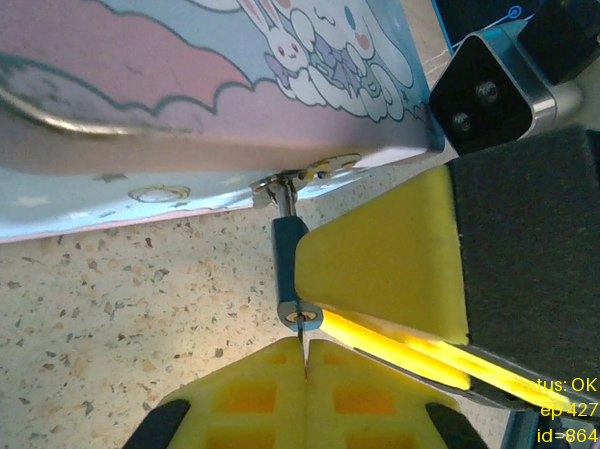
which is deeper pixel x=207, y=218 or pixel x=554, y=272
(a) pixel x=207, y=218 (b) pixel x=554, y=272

a

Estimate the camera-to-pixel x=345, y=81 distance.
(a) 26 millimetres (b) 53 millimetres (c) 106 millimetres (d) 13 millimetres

c

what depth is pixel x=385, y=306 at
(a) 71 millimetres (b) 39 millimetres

a

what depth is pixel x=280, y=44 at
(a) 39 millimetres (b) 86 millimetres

b

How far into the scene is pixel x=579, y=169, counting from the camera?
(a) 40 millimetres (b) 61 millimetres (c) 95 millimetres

b

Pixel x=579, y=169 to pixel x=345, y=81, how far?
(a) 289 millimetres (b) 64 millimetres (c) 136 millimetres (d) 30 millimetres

b

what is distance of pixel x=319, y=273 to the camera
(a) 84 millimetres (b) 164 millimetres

a

